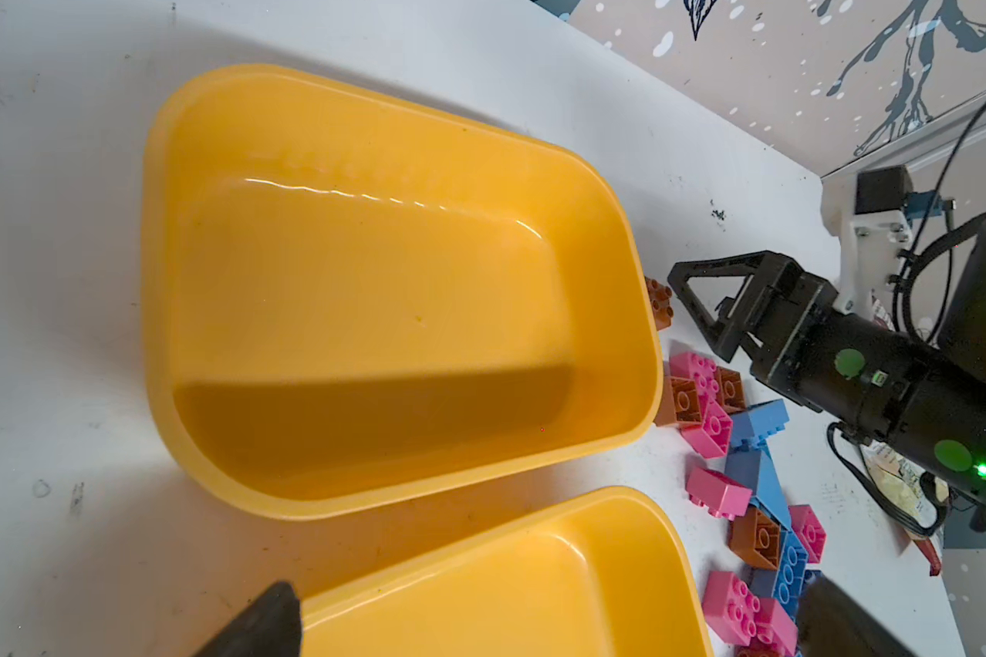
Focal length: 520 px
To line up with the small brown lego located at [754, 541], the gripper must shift right.
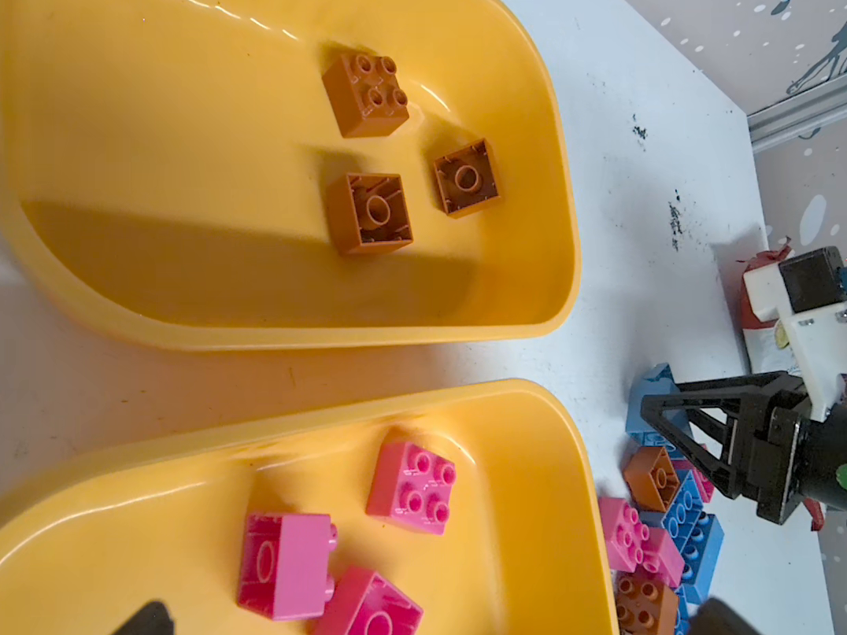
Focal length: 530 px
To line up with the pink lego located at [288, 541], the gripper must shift left.
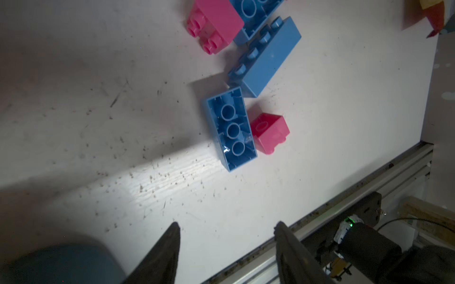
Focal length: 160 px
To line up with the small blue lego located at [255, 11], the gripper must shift right.
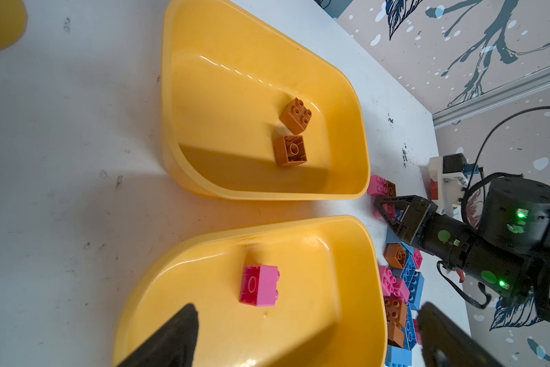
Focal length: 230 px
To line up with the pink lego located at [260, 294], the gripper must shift left.
